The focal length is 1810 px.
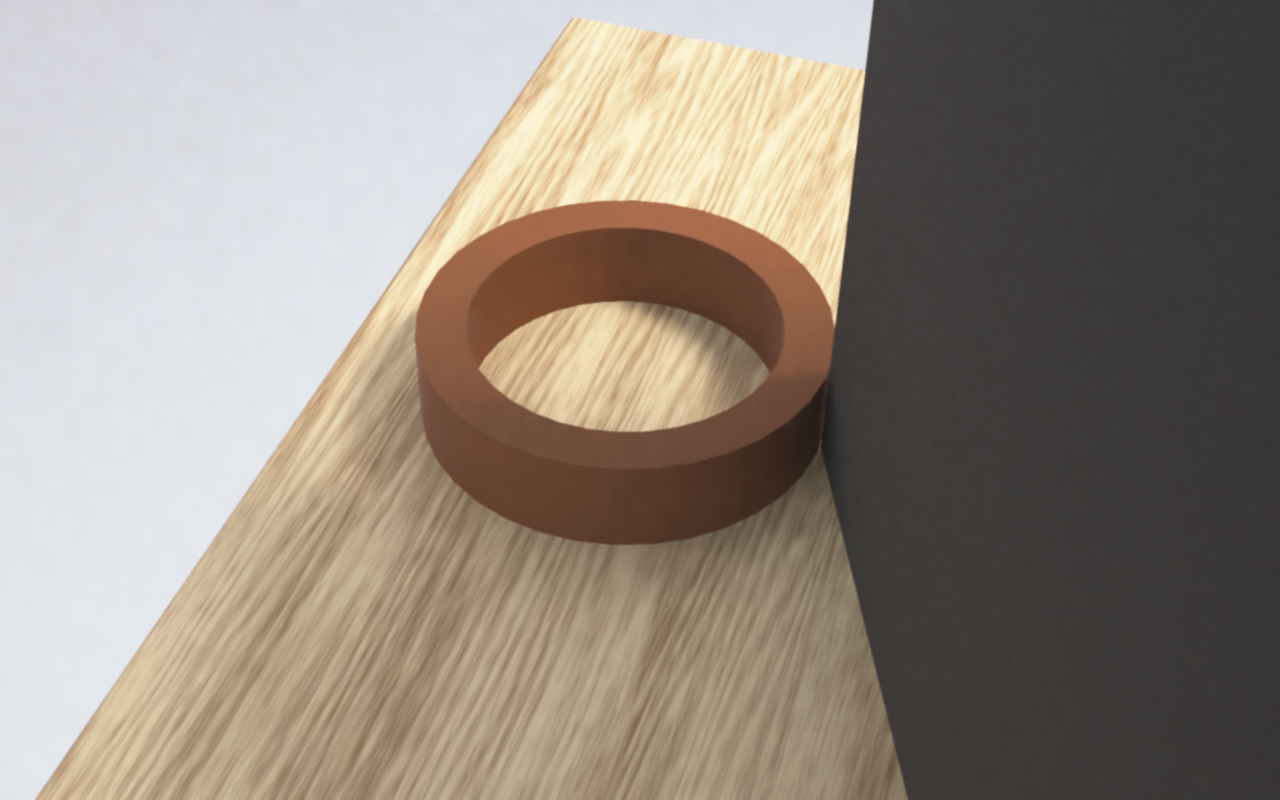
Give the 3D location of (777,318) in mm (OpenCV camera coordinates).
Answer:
(33, -20, 441)

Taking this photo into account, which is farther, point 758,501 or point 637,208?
point 637,208

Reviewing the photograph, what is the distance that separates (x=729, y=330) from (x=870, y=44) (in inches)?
4.81

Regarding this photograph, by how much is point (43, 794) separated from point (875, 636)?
0.17 meters

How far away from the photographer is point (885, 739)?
37.2cm

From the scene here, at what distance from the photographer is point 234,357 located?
5.564ft

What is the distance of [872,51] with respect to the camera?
0.36 m

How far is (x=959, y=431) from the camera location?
30.7 cm

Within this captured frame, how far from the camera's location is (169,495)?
156.0cm

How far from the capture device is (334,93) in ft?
6.68

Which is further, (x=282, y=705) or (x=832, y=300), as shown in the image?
(x=832, y=300)

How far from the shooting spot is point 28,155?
1933mm

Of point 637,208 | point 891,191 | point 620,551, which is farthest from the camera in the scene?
point 637,208

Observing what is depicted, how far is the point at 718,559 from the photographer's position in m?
0.41

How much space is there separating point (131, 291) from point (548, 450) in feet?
4.76

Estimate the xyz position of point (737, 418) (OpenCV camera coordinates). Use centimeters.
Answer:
(2.2, 0.4, 40.8)

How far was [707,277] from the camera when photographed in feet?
1.52

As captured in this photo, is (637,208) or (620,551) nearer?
(620,551)

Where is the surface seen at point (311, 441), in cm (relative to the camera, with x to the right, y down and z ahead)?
(-7.9, 1.0, 43.4)

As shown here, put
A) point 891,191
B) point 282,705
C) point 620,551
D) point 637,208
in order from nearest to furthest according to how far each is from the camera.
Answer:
point 891,191 < point 282,705 < point 620,551 < point 637,208

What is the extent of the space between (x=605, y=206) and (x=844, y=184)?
0.279ft

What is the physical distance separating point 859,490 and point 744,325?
0.08 metres

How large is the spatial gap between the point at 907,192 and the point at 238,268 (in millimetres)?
1530
